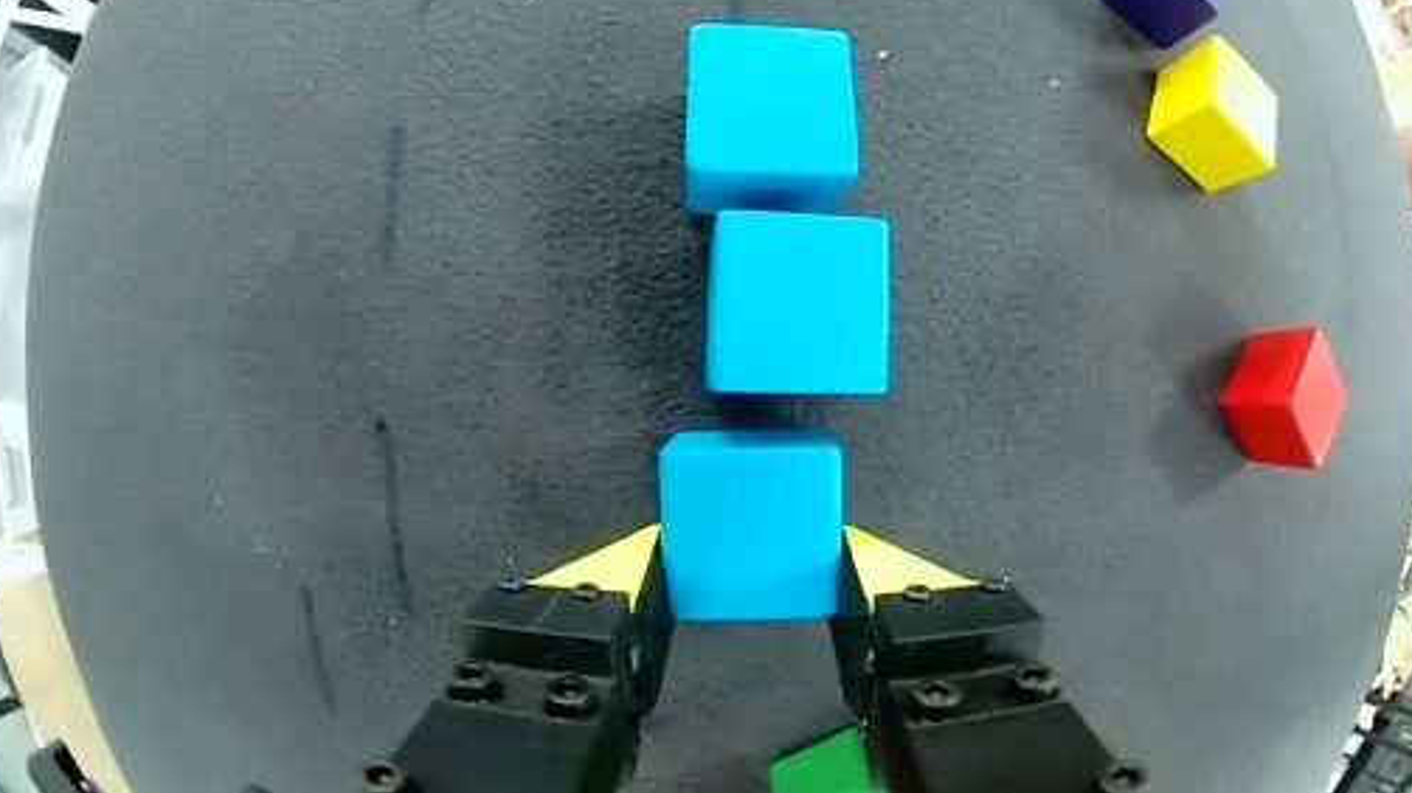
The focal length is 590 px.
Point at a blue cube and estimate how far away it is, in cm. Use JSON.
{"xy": [769, 88], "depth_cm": 9.8}
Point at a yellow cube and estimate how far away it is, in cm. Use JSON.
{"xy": [1213, 116], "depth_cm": 11.5}
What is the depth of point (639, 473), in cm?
11.8
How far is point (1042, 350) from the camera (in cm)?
13.0
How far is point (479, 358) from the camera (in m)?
0.12
